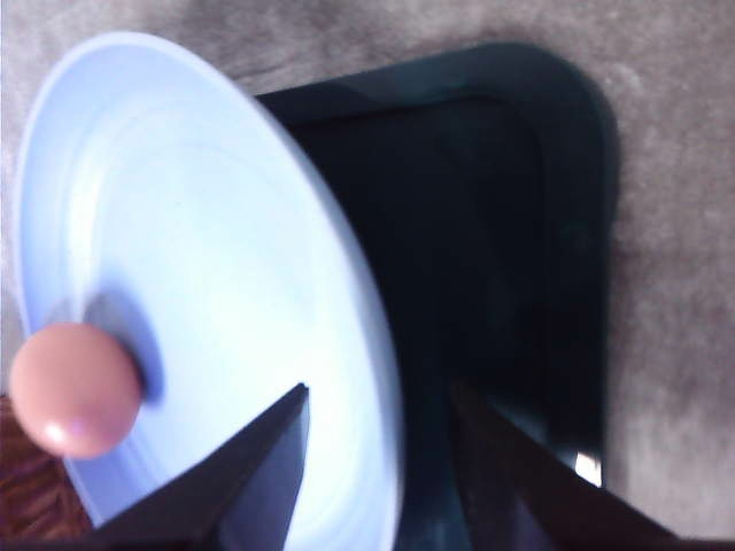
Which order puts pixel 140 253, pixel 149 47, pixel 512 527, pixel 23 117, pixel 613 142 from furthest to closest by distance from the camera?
pixel 23 117
pixel 140 253
pixel 149 47
pixel 613 142
pixel 512 527

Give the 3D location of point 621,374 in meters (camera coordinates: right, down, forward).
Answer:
(0.052, 0.022, 0.112)

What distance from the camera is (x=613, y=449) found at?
0.116 m

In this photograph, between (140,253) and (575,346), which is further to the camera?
(140,253)

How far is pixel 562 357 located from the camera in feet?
0.369

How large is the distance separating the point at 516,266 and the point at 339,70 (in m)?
0.069

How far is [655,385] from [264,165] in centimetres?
10.7

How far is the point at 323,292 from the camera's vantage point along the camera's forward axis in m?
0.139

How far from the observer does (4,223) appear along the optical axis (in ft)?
0.925

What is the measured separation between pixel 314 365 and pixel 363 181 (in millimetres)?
54

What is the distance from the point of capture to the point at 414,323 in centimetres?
13.5

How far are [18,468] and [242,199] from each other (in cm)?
21.8

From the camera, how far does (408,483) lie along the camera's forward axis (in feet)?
0.481

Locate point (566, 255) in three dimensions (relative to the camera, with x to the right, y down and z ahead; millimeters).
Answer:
(39, -4, 107)

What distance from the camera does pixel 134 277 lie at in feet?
0.644

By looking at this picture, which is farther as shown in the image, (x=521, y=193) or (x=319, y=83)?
(x=319, y=83)

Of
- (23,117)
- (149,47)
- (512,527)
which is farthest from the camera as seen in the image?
(23,117)

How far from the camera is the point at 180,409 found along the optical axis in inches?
7.81

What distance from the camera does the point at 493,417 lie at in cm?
10.3

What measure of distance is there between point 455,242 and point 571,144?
0.111 feet

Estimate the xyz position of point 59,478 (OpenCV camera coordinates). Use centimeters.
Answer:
(-17.4, 11.2, 28.6)

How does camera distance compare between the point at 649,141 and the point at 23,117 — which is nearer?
the point at 649,141

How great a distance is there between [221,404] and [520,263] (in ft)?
0.392
